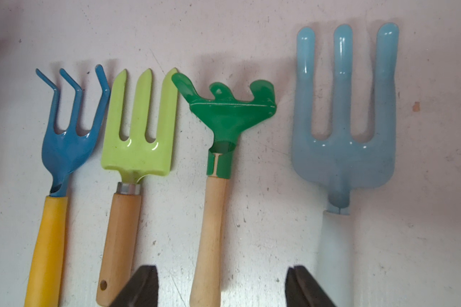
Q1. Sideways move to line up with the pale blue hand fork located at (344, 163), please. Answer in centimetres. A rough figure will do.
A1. 8cm to the right, roughly.

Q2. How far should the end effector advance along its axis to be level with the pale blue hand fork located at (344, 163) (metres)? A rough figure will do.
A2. Still 0.08m.

